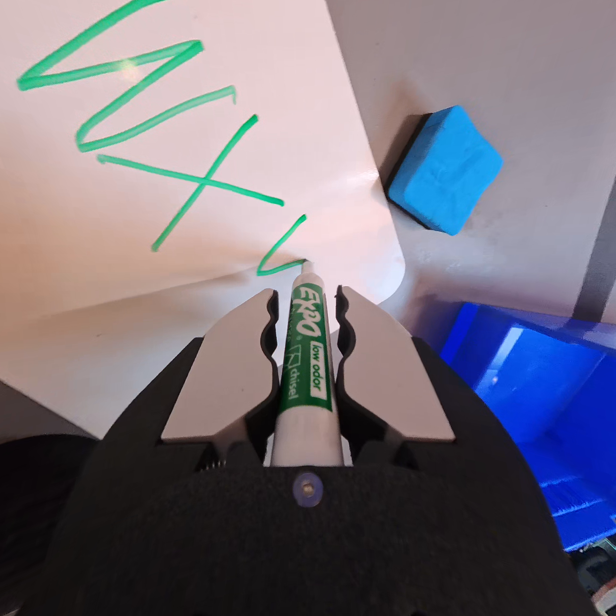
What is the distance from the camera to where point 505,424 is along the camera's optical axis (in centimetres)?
31.9

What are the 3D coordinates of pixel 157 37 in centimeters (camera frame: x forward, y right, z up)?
(10.2, -5.9, 10.7)

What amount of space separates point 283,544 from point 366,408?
35mm

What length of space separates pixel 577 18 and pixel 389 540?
0.864 ft

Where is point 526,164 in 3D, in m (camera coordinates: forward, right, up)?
(0.175, 0.149, 0.097)

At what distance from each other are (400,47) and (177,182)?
12.8cm

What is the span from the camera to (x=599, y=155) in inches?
7.46

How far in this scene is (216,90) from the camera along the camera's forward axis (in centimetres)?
11.3

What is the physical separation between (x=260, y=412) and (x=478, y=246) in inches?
7.94

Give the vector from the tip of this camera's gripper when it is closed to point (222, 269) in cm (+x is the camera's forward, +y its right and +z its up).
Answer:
(0.2, -4.8, 1.3)

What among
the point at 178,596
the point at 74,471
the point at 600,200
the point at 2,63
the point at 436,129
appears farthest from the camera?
the point at 600,200

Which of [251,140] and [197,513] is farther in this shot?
[251,140]

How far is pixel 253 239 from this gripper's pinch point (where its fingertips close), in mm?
42

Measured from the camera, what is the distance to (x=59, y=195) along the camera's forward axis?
0.11 meters

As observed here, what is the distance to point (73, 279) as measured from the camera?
12.8 cm

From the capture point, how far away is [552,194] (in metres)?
0.19

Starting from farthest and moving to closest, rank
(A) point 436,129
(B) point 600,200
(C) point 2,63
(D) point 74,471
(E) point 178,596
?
1. (B) point 600,200
2. (D) point 74,471
3. (A) point 436,129
4. (C) point 2,63
5. (E) point 178,596

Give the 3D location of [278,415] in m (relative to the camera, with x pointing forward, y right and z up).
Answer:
(0.072, -0.008, -0.030)

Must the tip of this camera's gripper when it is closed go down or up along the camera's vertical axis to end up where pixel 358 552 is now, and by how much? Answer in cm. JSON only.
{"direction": "down", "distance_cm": 4.8}

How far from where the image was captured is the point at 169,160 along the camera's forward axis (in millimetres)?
119

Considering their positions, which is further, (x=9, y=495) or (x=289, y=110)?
(x=9, y=495)

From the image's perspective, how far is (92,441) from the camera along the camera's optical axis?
0.548 ft

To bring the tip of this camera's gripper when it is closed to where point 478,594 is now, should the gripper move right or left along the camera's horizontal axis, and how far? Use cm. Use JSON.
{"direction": "right", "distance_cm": 2.5}

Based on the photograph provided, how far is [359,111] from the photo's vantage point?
0.439 ft

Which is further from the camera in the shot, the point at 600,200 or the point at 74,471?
the point at 600,200

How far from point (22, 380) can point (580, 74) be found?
0.37 metres

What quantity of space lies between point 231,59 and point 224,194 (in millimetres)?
54
